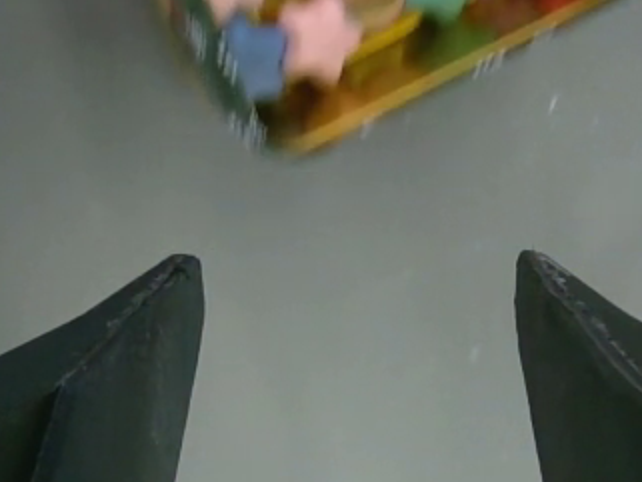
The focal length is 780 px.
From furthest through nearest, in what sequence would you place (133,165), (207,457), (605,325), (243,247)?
1. (207,457)
2. (243,247)
3. (133,165)
4. (605,325)

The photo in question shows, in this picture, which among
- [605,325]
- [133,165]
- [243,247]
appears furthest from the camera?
[243,247]

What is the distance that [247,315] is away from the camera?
241 millimetres

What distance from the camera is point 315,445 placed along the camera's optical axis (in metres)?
0.269

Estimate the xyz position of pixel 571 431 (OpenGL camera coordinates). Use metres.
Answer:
(0.035, -0.027, -0.111)

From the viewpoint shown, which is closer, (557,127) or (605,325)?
(605,325)

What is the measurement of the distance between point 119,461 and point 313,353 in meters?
0.153

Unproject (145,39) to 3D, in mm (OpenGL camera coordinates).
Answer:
(-45, 52, -199)

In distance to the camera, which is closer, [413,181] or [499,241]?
[413,181]

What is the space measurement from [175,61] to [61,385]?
0.133 metres

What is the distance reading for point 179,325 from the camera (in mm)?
134

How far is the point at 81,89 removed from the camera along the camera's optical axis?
198mm

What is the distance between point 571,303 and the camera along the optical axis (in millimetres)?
114

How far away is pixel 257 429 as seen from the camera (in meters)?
0.257

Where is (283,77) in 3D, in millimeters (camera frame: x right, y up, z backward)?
(-10, 42, -199)

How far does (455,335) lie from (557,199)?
60 mm

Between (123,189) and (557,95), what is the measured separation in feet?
0.475

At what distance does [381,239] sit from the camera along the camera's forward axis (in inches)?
9.85

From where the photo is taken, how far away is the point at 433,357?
0.906 ft

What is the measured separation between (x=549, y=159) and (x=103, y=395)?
0.669 ft

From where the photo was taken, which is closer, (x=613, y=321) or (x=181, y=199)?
(x=613, y=321)

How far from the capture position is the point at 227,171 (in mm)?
221

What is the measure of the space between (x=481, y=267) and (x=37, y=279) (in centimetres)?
14.3
